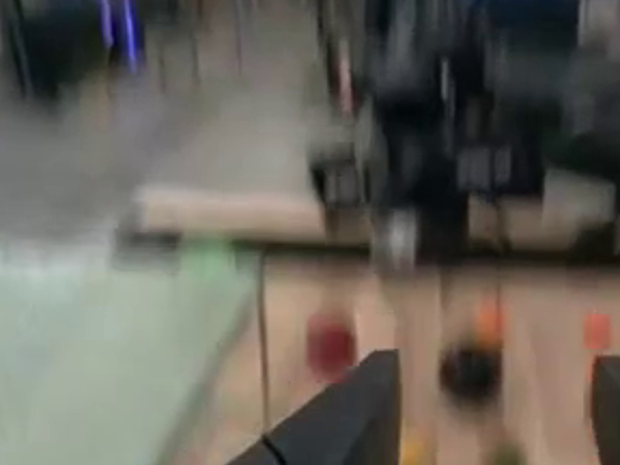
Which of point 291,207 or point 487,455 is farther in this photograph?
point 291,207

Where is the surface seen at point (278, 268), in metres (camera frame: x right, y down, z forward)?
(-0.025, 0.032, 0.631)

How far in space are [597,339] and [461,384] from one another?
4.84 inches

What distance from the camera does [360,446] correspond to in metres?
0.07

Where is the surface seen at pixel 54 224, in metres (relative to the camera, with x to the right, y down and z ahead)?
(-0.771, -0.021, 2.326)

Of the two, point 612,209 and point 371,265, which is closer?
point 371,265

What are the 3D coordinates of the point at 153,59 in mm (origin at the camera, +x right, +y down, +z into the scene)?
(-713, -817, 3507)

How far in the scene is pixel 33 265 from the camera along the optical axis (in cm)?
53.1

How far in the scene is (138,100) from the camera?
313.1 cm

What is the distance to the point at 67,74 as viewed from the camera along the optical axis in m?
3.38

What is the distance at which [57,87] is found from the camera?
325.6 centimetres

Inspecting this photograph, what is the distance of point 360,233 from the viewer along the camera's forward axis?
67.7cm

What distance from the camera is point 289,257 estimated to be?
2.122 ft

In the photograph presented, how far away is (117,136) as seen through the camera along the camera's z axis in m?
2.84

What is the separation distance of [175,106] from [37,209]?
0.85 m

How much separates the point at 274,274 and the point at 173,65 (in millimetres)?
2989

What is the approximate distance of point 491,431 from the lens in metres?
0.45

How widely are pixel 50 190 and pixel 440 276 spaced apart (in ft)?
7.04

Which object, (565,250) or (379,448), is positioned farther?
(565,250)

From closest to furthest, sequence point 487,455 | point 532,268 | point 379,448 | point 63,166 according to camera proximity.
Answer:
point 379,448 → point 487,455 → point 532,268 → point 63,166

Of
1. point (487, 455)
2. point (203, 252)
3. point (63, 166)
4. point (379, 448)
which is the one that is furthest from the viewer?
point (63, 166)

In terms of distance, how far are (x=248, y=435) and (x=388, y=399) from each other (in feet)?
1.32

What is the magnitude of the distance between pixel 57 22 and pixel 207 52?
663 millimetres
